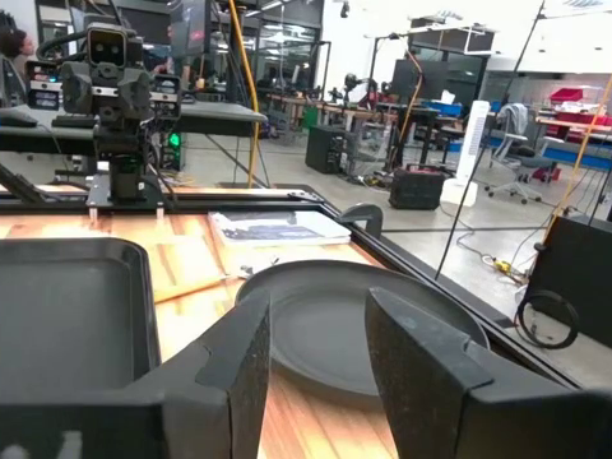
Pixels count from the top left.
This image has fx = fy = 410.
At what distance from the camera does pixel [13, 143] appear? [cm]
98.8
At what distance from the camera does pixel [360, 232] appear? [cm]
71.9
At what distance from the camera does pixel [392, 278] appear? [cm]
52.6
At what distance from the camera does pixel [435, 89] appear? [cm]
476.4
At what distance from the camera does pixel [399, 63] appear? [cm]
487.6
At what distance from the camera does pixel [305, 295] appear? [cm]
50.6
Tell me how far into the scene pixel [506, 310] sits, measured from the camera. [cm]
246.7
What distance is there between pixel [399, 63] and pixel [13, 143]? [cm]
463.0
